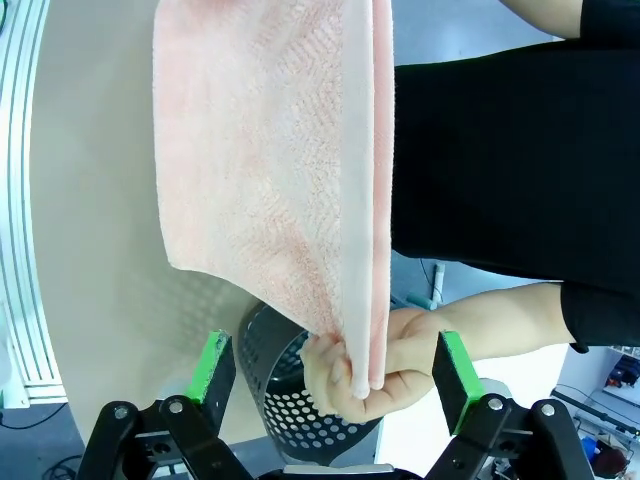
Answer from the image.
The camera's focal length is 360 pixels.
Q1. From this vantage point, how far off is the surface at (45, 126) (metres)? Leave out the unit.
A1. 0.396

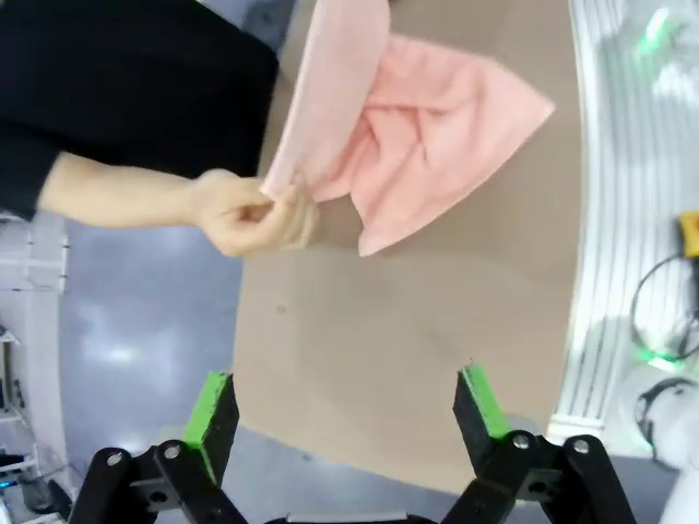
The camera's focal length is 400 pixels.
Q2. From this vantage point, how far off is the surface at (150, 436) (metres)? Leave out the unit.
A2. 2.132

